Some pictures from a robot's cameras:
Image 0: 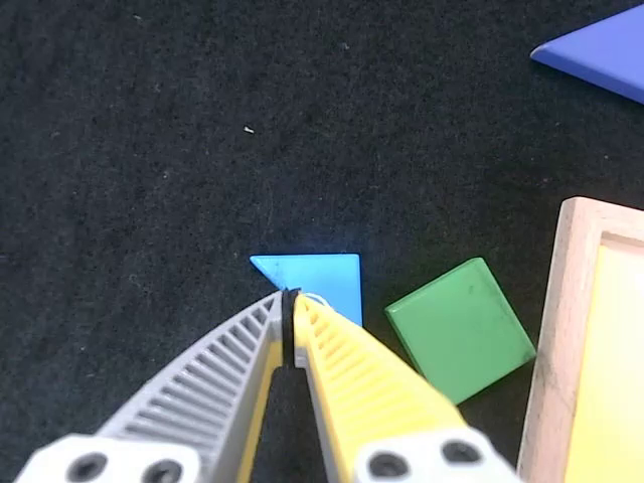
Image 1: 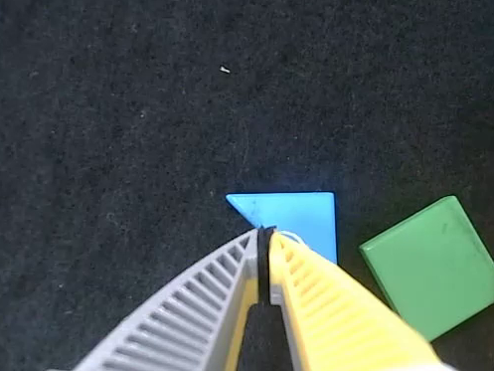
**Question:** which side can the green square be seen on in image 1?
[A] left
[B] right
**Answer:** B

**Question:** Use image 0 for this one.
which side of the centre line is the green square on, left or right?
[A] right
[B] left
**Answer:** A

